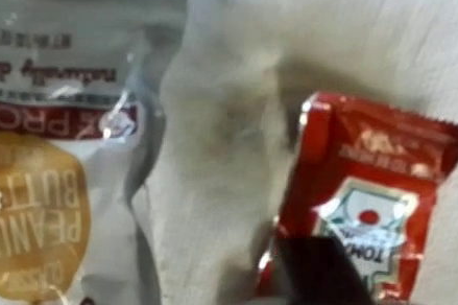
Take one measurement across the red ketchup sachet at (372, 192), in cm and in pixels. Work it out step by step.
Physical span ≈ 3.4 cm
Edge pixels: (295, 160), (431, 217)
Span in the image = √((431 - 295)² + (217 - 160)²) = 147 px
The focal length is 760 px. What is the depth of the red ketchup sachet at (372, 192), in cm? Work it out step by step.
Depth = focal length · physical span / span in the image = 760 · 3.4 / 147 = 17.6 cm
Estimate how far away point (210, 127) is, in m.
0.18
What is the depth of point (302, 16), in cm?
17.0
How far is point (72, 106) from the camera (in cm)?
16.7
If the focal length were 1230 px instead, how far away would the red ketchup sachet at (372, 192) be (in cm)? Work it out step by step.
Depth = focal length · physical span / span in the image = 1230 · 3.4 / 147 = 28.4 cm
